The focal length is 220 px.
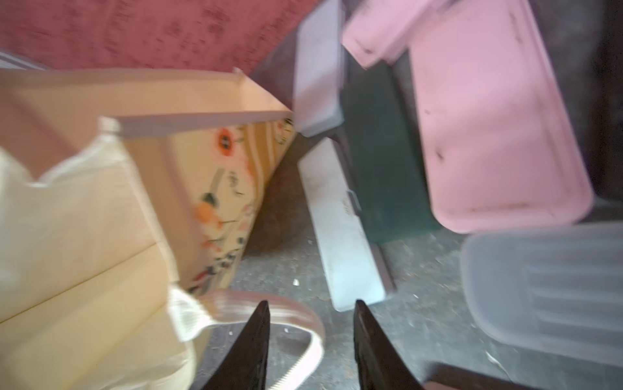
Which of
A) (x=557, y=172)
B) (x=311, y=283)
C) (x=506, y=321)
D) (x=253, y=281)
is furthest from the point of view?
(x=253, y=281)

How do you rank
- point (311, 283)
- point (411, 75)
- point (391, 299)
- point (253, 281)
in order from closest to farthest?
1. point (391, 299)
2. point (411, 75)
3. point (311, 283)
4. point (253, 281)

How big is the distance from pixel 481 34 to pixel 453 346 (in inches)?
9.88

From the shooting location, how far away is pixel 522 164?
0.156 meters

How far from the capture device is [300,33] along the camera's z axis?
1.278ft

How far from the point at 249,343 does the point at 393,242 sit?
0.199m

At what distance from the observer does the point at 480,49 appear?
7.44 inches

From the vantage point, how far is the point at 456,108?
0.193 meters

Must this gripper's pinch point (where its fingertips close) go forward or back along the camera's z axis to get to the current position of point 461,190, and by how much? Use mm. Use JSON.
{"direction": "forward", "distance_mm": 83}

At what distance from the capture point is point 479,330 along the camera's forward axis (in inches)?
6.92

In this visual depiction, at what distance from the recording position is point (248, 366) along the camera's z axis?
64 millimetres

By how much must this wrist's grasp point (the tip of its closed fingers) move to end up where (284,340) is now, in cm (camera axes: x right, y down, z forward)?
(-3.4, 14.7, 21.7)

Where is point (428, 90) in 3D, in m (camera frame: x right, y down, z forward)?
(0.118, -0.091, 0.212)

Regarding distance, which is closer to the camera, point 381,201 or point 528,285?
point 528,285

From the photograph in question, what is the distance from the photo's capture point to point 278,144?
34.1 centimetres

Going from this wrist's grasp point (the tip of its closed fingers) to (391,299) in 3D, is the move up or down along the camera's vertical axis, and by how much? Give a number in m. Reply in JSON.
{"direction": "down", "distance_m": 0.053}

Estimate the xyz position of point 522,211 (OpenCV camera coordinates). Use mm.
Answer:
(150, 13, 153)

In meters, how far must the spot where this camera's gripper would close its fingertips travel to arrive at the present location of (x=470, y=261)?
0.161

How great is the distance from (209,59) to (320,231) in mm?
539

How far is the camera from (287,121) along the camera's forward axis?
1.126ft

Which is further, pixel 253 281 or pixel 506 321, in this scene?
pixel 253 281

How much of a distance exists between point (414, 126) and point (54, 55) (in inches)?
33.10

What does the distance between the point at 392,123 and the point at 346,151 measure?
0.081 meters

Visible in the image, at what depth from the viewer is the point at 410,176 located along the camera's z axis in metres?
0.213

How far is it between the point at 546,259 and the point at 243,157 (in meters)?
0.257

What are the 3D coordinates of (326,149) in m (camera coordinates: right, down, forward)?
(0.026, -0.054, 0.298)

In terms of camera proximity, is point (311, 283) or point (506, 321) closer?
point (506, 321)
